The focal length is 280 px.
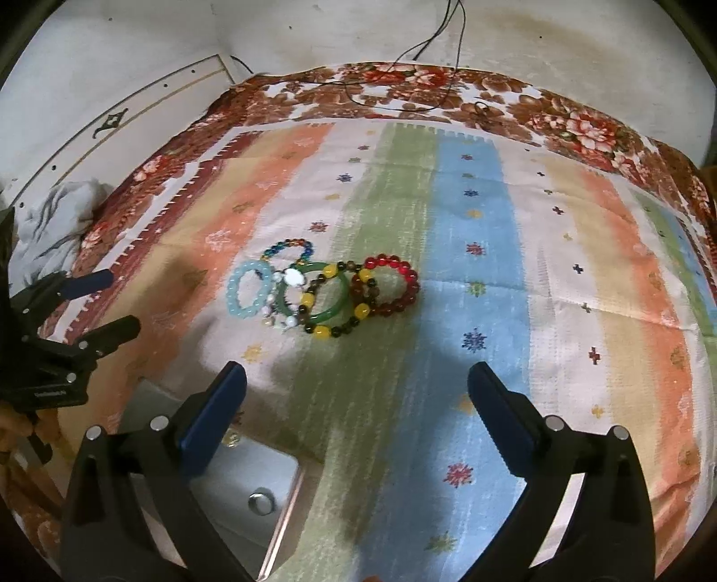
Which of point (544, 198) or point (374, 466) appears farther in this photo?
point (544, 198)

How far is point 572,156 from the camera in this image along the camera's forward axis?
0.452m

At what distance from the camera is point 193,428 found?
6.2 centimetres

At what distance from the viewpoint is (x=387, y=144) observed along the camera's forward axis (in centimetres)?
45.7

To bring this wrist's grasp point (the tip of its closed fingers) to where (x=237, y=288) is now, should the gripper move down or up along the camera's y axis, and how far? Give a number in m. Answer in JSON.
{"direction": "up", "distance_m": 0.037}

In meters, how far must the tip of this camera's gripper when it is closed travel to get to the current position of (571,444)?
0.099

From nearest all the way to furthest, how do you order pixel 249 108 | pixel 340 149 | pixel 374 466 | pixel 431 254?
pixel 374 466 < pixel 431 254 < pixel 340 149 < pixel 249 108

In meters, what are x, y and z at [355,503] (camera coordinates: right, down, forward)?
(-0.002, 0.157, 0.157)

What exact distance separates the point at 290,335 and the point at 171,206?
0.393 meters

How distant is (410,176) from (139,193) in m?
0.603

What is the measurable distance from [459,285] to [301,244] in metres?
0.185

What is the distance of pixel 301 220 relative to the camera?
1.135 feet

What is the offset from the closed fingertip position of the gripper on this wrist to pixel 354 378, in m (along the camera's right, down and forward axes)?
(-0.004, 0.037, 0.091)

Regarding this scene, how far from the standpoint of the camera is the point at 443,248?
0.300 m

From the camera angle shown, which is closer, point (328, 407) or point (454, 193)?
point (328, 407)

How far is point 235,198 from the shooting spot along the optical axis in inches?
15.50

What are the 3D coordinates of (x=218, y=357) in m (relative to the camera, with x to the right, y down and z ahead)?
(-0.135, 0.066, 0.235)

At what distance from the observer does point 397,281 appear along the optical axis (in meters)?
0.277

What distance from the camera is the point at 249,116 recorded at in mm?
640

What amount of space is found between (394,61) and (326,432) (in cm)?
104.8

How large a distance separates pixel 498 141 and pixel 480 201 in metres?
0.261

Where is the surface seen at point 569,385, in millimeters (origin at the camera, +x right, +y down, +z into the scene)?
(197, 90, 189)

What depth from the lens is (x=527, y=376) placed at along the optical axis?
0.666 feet

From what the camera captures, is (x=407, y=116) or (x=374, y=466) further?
(x=407, y=116)

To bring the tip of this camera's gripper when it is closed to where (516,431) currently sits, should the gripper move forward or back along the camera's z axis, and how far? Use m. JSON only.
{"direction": "back", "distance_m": 0.063}

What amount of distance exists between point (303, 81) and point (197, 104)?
16.54 inches

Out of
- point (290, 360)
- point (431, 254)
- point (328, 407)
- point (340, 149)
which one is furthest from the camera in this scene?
point (340, 149)
